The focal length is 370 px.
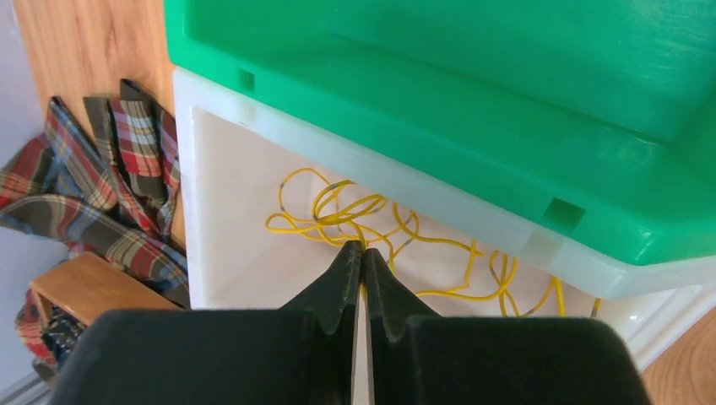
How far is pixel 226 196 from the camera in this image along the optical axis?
153mm

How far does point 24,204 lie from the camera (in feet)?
1.172

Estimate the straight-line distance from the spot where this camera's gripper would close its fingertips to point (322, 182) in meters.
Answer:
0.066

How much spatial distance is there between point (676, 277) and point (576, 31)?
8.7 centimetres

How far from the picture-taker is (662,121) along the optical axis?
0.398ft

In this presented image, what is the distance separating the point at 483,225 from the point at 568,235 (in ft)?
0.059

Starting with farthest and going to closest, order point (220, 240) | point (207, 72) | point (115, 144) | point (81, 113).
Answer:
1. point (81, 113)
2. point (115, 144)
3. point (220, 240)
4. point (207, 72)

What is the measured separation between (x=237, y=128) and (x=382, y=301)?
0.295 feet

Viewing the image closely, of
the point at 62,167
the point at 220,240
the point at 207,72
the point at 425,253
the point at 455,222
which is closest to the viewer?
the point at 455,222

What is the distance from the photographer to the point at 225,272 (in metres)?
0.175

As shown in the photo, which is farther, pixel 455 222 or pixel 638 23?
pixel 638 23

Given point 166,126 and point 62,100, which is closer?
point 166,126

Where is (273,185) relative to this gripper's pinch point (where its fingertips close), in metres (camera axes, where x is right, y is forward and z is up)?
(-0.044, 0.030, 0.029)

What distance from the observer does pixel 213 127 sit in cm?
12.9

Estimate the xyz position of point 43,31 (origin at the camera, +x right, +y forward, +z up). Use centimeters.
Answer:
(-26.2, 29.5, 14.3)

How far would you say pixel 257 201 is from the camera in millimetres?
173

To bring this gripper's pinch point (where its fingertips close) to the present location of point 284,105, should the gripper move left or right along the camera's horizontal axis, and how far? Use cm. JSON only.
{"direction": "left", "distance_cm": 2.1}

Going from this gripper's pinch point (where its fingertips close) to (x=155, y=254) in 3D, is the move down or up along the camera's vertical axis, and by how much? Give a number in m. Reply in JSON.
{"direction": "down", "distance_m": 0.022}

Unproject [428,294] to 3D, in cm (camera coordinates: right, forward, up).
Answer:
(3.5, 19.9, -4.8)

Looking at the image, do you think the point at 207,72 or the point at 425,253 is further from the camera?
the point at 425,253

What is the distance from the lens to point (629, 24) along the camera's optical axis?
4.58 inches

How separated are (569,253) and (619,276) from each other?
0.010 meters

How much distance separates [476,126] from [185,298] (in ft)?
0.954

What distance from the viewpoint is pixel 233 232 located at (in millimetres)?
168

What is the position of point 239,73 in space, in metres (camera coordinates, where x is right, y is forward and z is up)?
(-0.036, 0.104, 0.038)

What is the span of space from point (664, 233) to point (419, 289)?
0.141 metres

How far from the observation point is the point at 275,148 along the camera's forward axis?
16.6 cm
